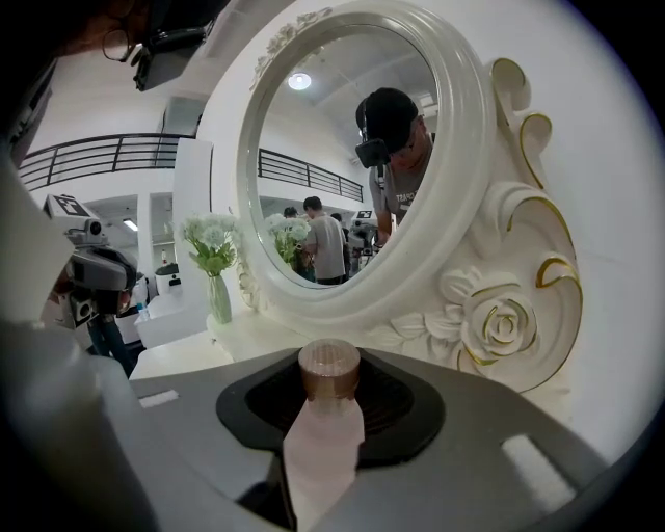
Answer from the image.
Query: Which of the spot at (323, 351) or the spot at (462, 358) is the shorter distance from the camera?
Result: the spot at (323, 351)
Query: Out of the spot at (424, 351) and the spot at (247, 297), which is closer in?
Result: the spot at (424, 351)
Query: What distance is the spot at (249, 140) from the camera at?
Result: 353 mm
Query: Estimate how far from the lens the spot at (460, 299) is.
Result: 113 mm
